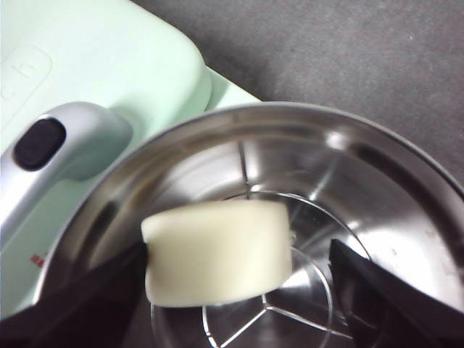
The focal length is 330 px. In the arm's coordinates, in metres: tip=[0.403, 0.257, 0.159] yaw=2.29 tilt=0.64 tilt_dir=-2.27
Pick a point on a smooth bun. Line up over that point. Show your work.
Smooth bun: pixel (218, 262)
Spot straight below the gripper: (240, 251)
Error right in the picture ≈ -0.007 m
Error up in the picture ≈ -0.003 m
Picture right, in the arm's axes = (cos(yaw), sin(yaw)) = (cos(2.29), sin(2.29)) = (-0.659, 0.752)
Picture up, in the arm's axes = (-sin(yaw), cos(yaw)) = (-0.752, -0.659)
Move = error right × picture right + error up × picture up = -0.007 × (-0.659, 0.752) + (-0.003) × (-0.752, -0.659) = (0.007, -0.003) m
New position = tip + move = (0.403, 0.257) + (0.007, -0.003) = (0.410, 0.254) m
Length of the move = √(0.007² + (-0.003)²) = 0.008 m
Lined up to begin with (within 0.02 m)? 0.008 < 0.02, so yes
